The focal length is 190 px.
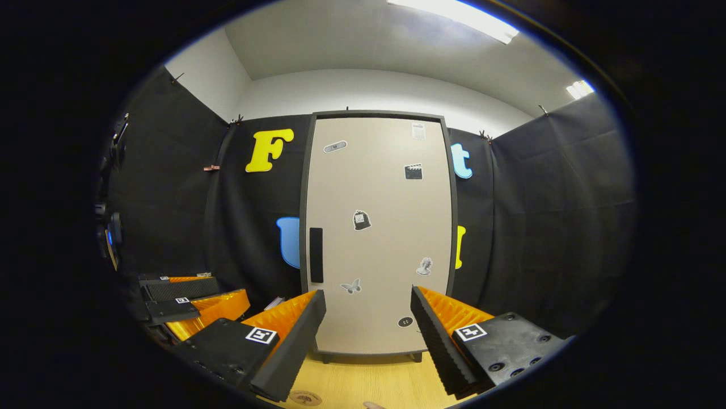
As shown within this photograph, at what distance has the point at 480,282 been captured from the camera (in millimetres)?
1052

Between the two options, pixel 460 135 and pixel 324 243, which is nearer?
pixel 324 243

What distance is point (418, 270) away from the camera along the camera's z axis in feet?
1.29

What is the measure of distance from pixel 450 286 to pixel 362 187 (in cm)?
35.5

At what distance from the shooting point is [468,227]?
1084 mm

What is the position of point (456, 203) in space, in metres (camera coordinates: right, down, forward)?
(0.224, -0.014, 0.407)

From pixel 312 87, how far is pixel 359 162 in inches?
57.46

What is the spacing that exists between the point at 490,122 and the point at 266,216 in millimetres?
2191

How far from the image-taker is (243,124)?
36.38 inches

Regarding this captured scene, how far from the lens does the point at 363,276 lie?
395 millimetres

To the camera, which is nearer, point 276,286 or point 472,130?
point 276,286

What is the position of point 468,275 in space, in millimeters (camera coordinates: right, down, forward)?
(727, 529, 1055)

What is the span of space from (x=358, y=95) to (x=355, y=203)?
1370mm

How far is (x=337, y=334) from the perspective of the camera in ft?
1.21

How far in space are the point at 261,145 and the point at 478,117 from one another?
6.359 feet

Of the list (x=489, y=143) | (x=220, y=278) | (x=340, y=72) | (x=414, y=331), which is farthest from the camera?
(x=340, y=72)

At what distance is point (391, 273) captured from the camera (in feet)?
1.29

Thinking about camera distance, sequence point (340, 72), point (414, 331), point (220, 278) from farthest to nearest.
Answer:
point (340, 72) → point (220, 278) → point (414, 331)

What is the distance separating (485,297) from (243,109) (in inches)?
105.70

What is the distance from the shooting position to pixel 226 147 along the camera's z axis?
881 millimetres

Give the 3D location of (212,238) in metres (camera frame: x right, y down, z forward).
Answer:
(-0.907, 0.203, 0.788)

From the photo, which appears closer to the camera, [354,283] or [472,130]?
[354,283]

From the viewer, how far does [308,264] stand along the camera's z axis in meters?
0.40
